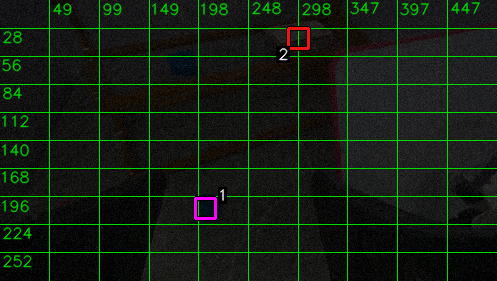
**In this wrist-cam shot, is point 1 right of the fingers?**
No

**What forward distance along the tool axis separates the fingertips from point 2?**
Point 2: 33.3 cm.

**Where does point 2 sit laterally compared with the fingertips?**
8.9 cm right or so.

